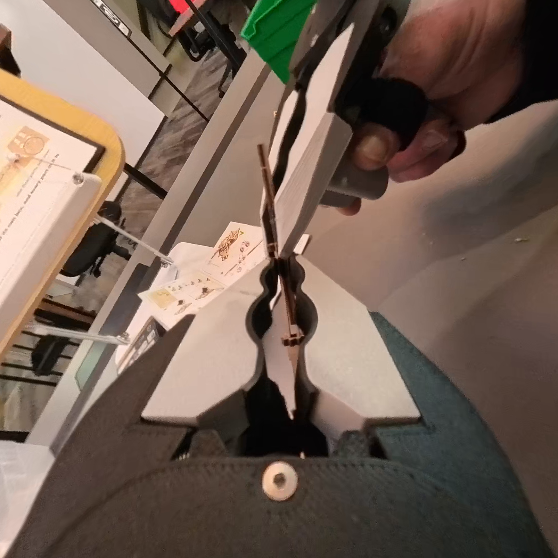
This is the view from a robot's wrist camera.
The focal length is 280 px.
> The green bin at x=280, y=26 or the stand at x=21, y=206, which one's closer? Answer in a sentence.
The stand sits closer.
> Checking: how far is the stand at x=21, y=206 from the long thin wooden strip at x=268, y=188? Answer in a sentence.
It comes to 31 centimetres.
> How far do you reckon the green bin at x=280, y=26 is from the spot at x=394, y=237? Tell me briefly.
About 39 centimetres.
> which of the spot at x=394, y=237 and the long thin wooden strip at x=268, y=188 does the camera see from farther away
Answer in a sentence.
I think the spot at x=394, y=237.
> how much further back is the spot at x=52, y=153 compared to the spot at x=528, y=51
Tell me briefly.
17 centimetres farther.
